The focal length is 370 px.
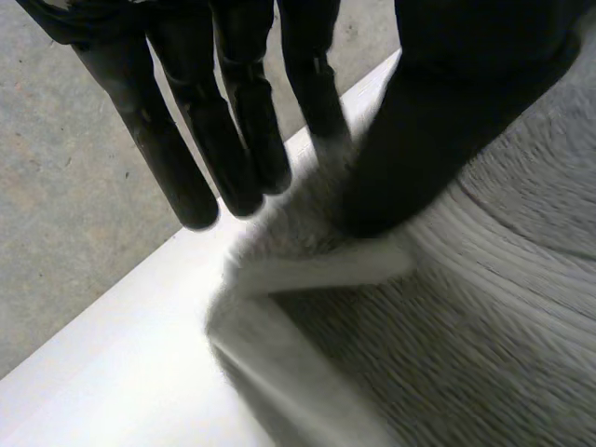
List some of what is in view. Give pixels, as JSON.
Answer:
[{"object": "towel", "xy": [467, 317]}]

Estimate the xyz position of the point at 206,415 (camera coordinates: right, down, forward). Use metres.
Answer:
(-0.064, 0.131, 0.251)

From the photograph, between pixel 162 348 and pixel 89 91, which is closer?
pixel 162 348

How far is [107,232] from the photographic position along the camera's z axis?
472mm

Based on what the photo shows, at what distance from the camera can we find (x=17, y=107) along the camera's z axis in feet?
1.33

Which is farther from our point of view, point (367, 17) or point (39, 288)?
point (367, 17)

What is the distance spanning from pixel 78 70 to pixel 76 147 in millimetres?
90

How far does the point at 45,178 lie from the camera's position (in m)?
0.43

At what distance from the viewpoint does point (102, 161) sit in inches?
17.95

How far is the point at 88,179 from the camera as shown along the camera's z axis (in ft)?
1.48

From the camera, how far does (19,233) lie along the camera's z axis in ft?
1.40

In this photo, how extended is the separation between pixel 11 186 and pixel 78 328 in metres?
0.18

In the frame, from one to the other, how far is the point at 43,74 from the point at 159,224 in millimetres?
217

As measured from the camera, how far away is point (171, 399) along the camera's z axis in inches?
10.93

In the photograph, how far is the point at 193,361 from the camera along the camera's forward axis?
0.975 ft

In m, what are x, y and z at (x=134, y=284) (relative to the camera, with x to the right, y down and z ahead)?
(-0.206, 0.073, 0.456)

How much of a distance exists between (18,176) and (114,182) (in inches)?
3.91

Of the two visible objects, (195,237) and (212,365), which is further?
(195,237)
